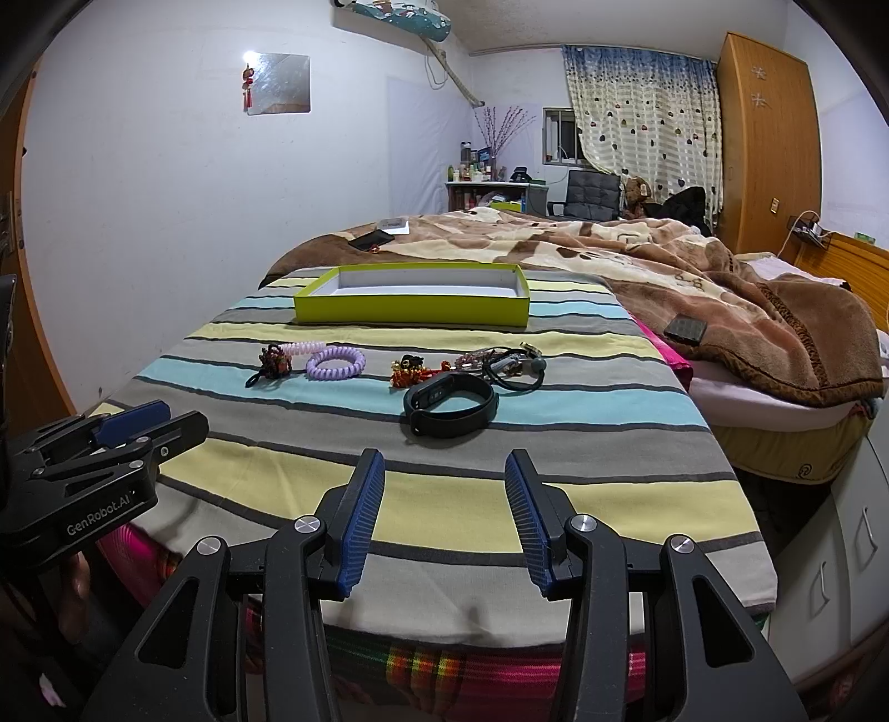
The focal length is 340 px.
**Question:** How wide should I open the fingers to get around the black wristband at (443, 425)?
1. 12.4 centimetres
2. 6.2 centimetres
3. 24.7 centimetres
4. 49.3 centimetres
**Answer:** 2

